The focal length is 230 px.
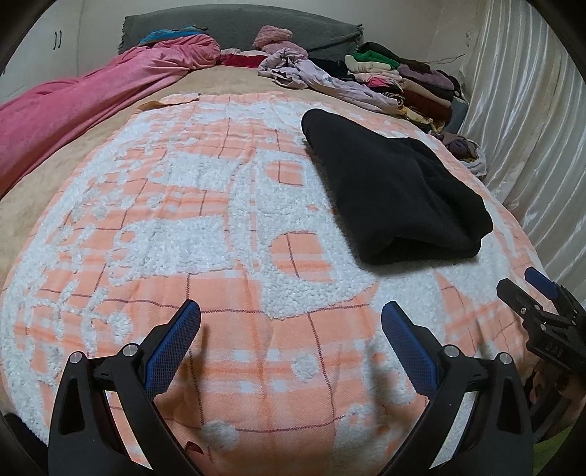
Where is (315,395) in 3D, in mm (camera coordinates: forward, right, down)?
(111, 14, 91)

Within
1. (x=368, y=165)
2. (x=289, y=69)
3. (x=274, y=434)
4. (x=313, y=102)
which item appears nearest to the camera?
(x=274, y=434)

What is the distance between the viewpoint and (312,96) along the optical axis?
26.44 inches

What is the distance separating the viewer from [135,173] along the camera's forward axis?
21.7 centimetres

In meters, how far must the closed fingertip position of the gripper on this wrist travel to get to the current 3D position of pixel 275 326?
0.022

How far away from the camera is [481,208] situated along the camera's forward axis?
178 mm

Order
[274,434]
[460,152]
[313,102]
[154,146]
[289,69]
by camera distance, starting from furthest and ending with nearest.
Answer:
[460,152], [289,69], [313,102], [154,146], [274,434]

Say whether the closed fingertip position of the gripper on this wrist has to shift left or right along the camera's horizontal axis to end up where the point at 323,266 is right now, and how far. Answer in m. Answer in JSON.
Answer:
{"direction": "right", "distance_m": 0.025}

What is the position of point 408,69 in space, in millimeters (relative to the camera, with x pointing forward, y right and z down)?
(1226, 943, -1386)

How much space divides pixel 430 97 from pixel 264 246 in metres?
1.953

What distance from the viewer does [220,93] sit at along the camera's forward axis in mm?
545

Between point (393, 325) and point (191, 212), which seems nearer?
point (393, 325)

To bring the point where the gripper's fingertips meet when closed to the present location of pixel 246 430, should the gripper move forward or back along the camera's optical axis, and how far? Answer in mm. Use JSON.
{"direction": "back", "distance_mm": 40}

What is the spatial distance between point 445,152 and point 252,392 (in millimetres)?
825

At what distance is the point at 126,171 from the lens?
8.54 inches

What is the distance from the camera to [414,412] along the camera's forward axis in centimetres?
10.3

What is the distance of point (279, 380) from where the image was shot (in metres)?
0.114

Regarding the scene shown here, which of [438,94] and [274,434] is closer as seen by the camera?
[274,434]

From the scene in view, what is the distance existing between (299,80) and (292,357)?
968mm

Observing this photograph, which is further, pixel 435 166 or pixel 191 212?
pixel 435 166

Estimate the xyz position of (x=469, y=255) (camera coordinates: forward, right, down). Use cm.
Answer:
(21.2, 21.7, 1.7)

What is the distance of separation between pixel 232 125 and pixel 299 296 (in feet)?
1.054

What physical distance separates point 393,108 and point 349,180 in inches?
32.23

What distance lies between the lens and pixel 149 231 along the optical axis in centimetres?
16.9

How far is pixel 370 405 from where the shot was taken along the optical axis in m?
0.108

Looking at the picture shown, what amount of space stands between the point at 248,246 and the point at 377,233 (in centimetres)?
10.1

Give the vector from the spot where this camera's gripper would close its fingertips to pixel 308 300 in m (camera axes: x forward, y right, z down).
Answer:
(0.022, 0.012, 0.006)
